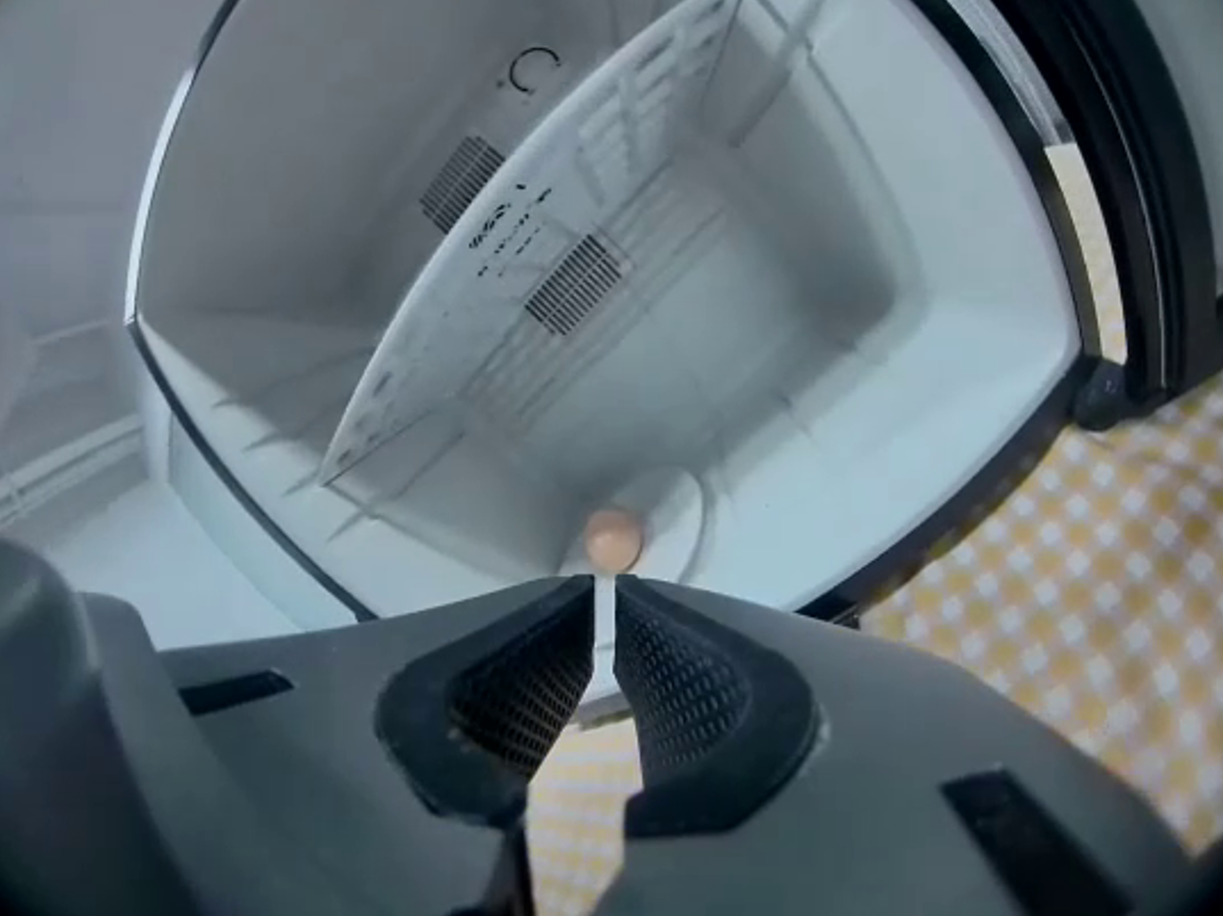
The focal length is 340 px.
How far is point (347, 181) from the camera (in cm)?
21.8
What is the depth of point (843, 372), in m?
0.203
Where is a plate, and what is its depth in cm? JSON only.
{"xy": [695, 500], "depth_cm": 22.1}
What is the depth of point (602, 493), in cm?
35.9
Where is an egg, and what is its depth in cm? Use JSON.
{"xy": [611, 538], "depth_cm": 22.8}
